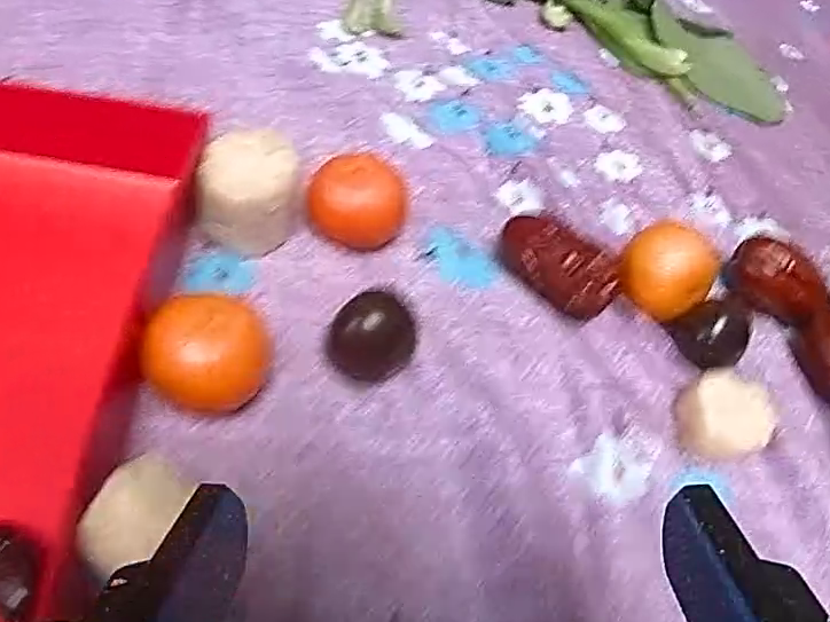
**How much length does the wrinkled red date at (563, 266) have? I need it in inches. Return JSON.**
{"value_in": 1.7}

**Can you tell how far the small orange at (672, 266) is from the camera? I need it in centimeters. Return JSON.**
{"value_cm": 22.8}

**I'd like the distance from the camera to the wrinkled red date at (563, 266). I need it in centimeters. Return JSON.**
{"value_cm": 22.8}

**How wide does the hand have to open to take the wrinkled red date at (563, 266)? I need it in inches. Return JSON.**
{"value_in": 1.0}

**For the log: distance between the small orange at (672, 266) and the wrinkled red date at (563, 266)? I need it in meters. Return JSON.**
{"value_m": 0.037}

